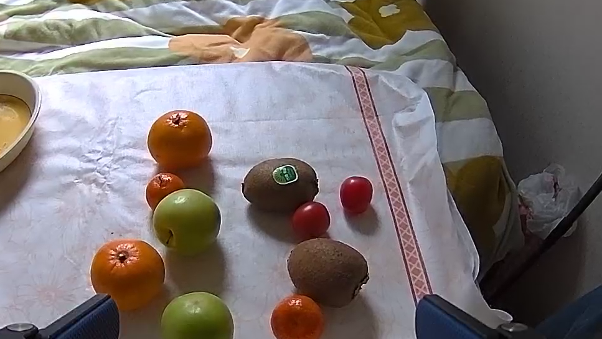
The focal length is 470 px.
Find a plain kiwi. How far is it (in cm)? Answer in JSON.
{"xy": [327, 271], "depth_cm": 34.0}
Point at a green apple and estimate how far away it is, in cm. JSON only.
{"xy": [195, 324], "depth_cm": 30.5}
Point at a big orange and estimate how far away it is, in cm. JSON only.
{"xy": [126, 268], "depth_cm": 33.1}
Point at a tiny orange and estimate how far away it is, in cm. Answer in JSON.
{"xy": [296, 318], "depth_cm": 32.4}
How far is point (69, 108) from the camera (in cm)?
51.4
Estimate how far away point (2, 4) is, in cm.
102.6
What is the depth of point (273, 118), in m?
0.51
